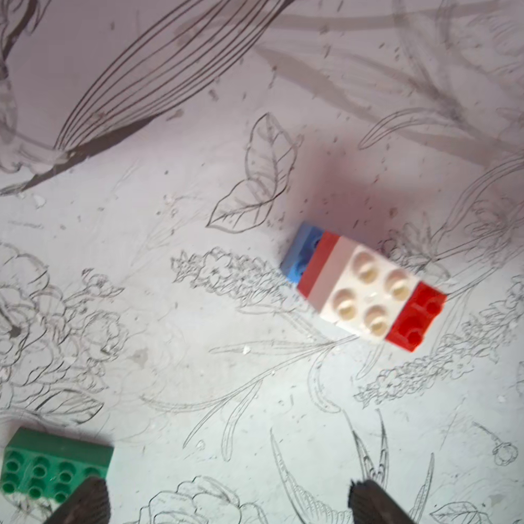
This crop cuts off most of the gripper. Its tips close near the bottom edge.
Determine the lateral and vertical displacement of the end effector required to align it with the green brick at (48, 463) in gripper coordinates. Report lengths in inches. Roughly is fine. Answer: It's 5in to the left and 4in down in the gripper's frame.
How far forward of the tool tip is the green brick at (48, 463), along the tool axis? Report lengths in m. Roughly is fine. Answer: About 0.09m, forward only.
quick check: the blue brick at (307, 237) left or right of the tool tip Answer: My answer: right.
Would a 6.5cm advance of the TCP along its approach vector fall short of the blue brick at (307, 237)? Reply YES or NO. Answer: YES
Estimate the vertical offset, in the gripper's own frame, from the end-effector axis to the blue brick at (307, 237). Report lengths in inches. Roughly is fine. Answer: The up/down move of the end effector in its own frame that lines it up with the blue brick at (307, 237) is 1in up.
